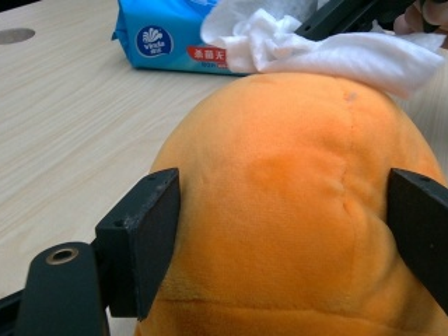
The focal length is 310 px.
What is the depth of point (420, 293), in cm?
8.0
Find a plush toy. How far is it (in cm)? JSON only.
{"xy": [286, 149], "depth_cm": 8.4}
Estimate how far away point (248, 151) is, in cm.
8.7
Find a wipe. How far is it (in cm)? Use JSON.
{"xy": [382, 59], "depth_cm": 11.1}
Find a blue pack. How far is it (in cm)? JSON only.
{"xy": [158, 24], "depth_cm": 27.0}
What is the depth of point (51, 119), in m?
0.244
